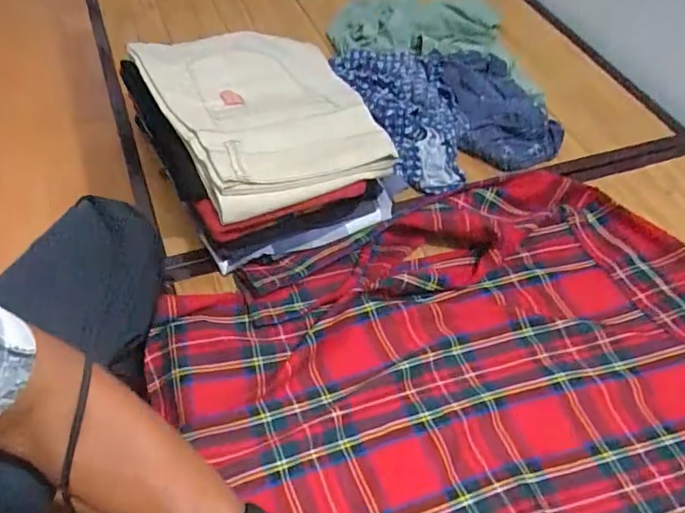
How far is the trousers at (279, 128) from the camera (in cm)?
63.3
